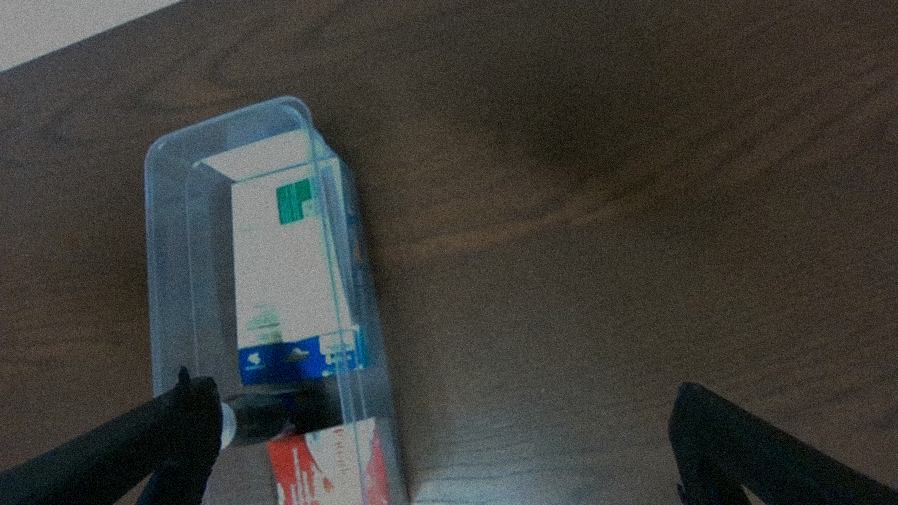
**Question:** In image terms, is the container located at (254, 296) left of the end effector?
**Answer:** Yes.

